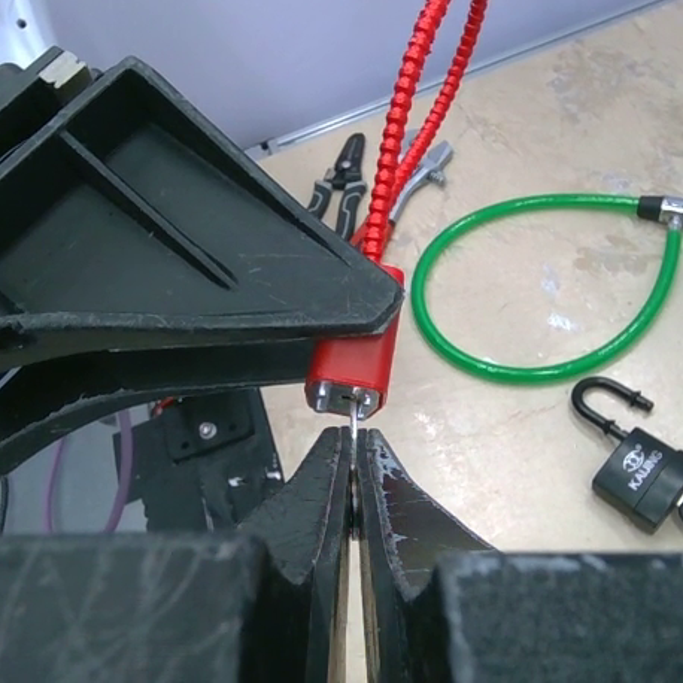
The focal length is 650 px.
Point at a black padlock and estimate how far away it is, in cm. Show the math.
Position in the image: (643, 480)
Endpoints: (599, 498), (666, 444)
Size in the image = √((666 − 599)² + (498 − 444)²) = 86 px
Physical size ≈ 5.6 cm
Distance from the camera = focal length × physical size / size in the image = 650 × 5.6 / 86 = 42.3 cm
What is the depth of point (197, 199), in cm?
14.6
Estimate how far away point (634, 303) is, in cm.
51.8
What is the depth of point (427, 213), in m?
0.612
